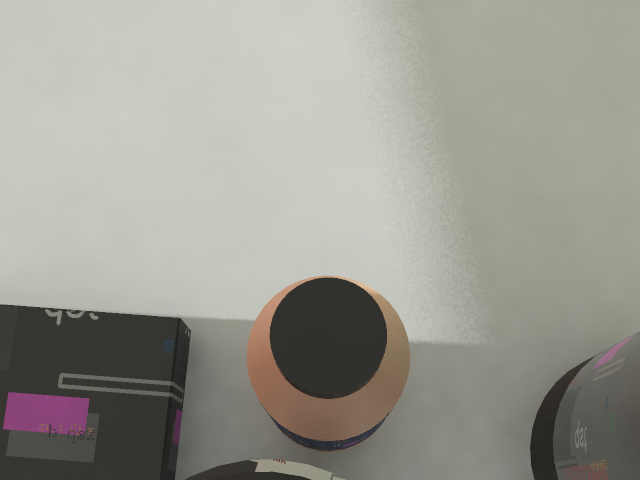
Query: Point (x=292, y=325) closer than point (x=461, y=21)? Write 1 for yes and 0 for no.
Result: 1
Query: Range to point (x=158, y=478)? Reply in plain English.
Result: I'd say 35 cm.
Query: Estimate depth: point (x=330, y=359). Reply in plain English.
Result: I'd estimate 26 cm.
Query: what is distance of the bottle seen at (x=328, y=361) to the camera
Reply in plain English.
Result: It's roughly 26 cm from the lens.
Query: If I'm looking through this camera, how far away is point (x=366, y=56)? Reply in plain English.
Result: It's 42 cm away.
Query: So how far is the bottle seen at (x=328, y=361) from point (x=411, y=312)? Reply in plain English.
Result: It's about 13 cm.
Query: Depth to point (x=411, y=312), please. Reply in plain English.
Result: I'd say 39 cm.
